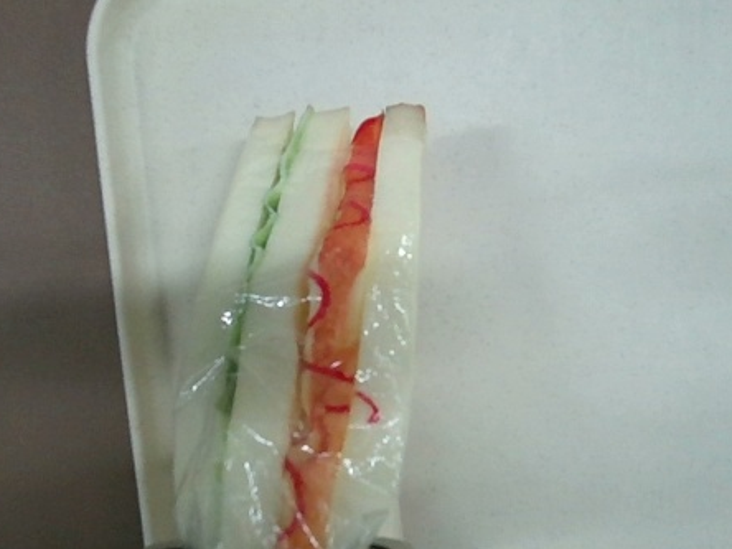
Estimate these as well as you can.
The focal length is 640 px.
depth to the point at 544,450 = 9 in
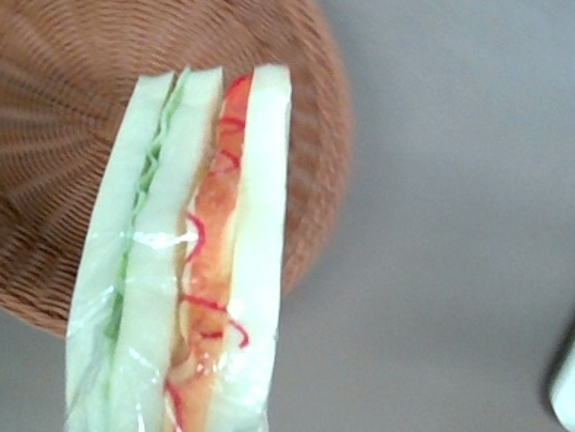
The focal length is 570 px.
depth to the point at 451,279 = 17 in
